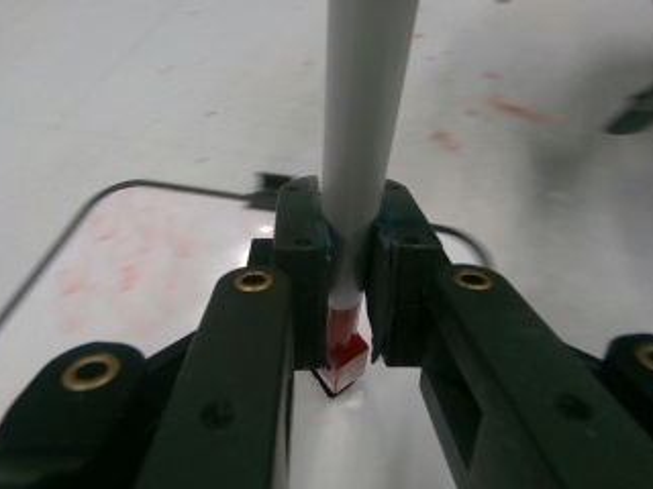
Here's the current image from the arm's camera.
Is it the grey marker at pixel <366, 123> or the small whiteboard at pixel <137, 253> that's closer to the camera? Reply in plain English.
The grey marker is the nearer one.

How far off is the surface at <627, 292> from whoever took this picture? Reply in plain English.
Estimated at 15.5 cm.

Range to the surface at <56, 35>? Reply in plain English.
It's roughly 28.7 cm from the lens.

The grey marker at pixel <366, 123> from the small whiteboard at pixel <137, 253>, distance? Reply in plain English.
approx 12.2 cm

How far off is the surface at <484, 214> from whoever took this picture? Reply in plain English.
The camera is 17.9 cm from the surface at <484, 214>.

